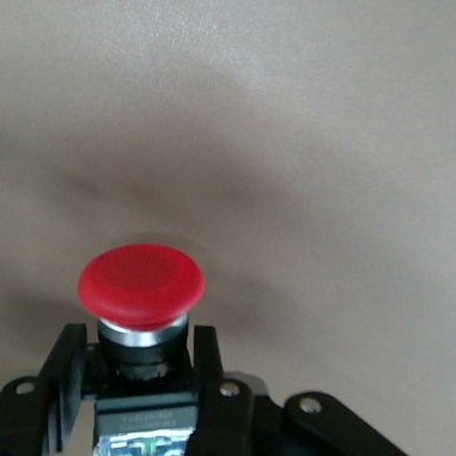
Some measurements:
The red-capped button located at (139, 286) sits six inches from the camera.
